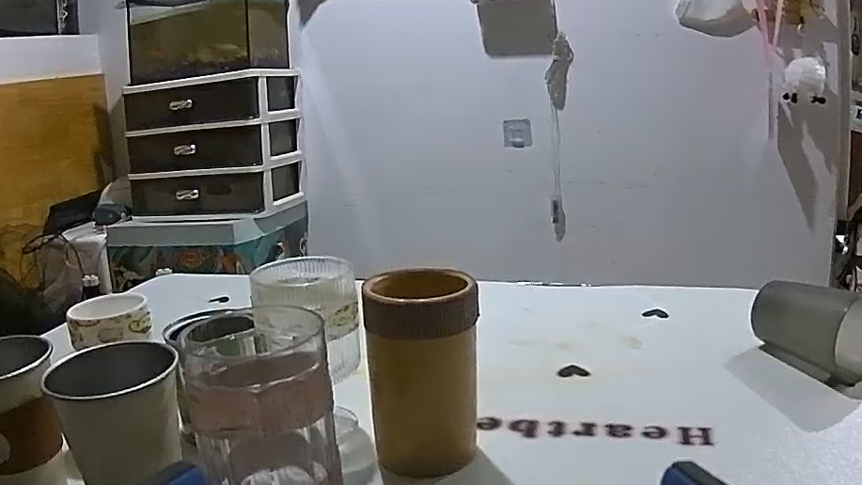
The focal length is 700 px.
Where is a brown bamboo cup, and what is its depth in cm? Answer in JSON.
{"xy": [419, 372], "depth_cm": 41.8}
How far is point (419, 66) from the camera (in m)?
1.37
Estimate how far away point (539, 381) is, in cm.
56.5
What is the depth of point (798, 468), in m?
0.41
